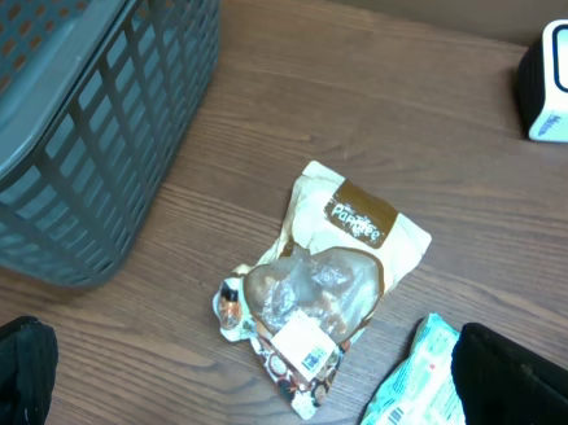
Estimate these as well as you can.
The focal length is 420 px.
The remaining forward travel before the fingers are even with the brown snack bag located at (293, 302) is 23.3 cm.
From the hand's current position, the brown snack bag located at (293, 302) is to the right.
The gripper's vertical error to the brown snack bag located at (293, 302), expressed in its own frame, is 18.9 cm down.
